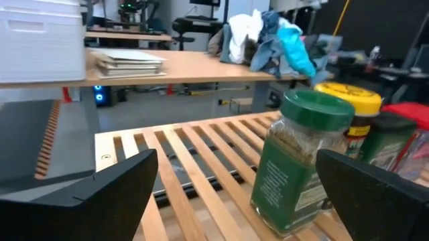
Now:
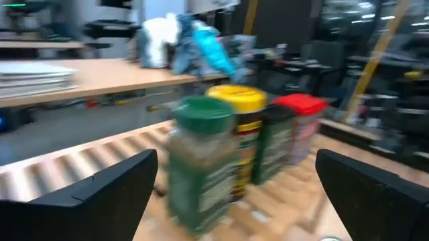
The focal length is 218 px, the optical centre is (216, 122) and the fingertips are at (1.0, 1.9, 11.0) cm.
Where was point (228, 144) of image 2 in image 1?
[339, 146]
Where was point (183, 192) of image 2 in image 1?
[277, 186]
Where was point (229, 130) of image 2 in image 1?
[343, 131]
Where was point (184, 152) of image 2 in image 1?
[291, 145]
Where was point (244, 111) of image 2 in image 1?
[358, 113]
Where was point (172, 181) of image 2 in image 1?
[264, 172]
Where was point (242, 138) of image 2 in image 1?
[349, 143]
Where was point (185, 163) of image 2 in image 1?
[290, 156]
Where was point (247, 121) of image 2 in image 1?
[357, 125]
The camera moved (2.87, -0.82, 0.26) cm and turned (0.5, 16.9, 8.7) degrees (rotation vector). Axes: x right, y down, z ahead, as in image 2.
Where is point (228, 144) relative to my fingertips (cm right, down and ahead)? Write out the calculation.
In image 1: (339, 146)
Lens distortion: small
Without the rotation = (339, 146) rotated by (-0.5, -16.9, -8.7) degrees = (267, 133)
Shift in x = 267 - 228 = 39 px
Pixels from centre = 267 - 216 = 51 px
Depth = (focal length * move right - pixels from centre * move ahead) / shift = (218 * 2.87 - 51 * 0.26) / 39 = (625.66 - 13.26) / 39 = 612.4 / 39 = 15.7 cm
Right of the camera = (x - centre x) * depth / focal length = (228 - 216) * 15.7 / 218 = 0.9 cm
Down from the camera = (y - centre y) * depth / focal length = (144 - 122) * 15.7 / 218 = 1.6 cm
Offset = (right, down, depth) - fingertips = (0.9, 1.6, 15.7) - (1.0, 1.9, 11.0) = (-0.1, -0.3, 4.7) cm
Between the fingers? no
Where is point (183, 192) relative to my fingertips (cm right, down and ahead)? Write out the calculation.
In image 1: (277, 186)
Lens distortion: small
Without the rotation = (277, 186) rotated by (-0.5, -16.9, -8.7) degrees = (220, 180)
Shift in x = 220 - 183 = 37 px
Pixels from centre = 220 - 216 = 4 px
Depth = (focal length * move right - pixels from centre * move ahead) / shift = (218 * 2.87 - 4 * 0.26) / 37 = (625.66 - 1.04) / 37 = 624.62 / 37 = 16.9 cm
Right of the camera = (x - centre x) * depth / focal length = (183 - 216) * 16.9 / 218 = -2.6 cm
Down from the camera = (y - centre y) * depth / focal length = (192 - 122) * 16.9 / 218 = 5.4 cm
Offset = (right, down, depth) - fingertips = (-2.6, 5.4, 16.9) - (1.0, 1.9, 11.0) = (-3.6, 3.5, 5.9) cm
Between the fingers? no
